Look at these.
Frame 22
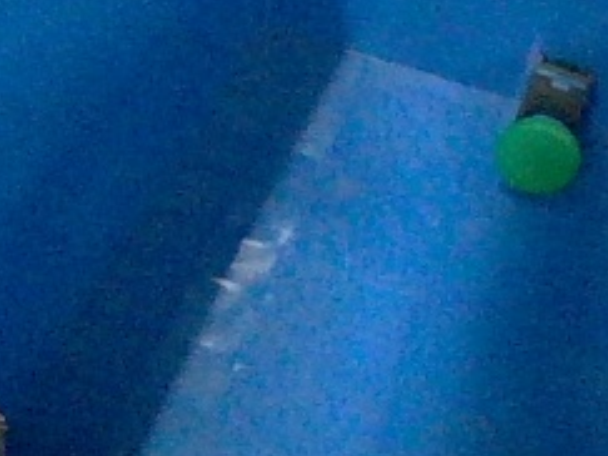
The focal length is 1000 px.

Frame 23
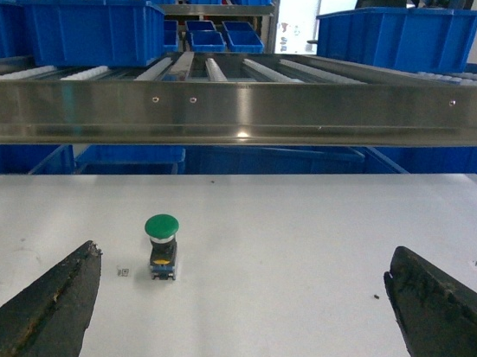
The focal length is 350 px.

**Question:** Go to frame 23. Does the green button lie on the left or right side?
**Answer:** Left.

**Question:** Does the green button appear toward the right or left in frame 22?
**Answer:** Right.

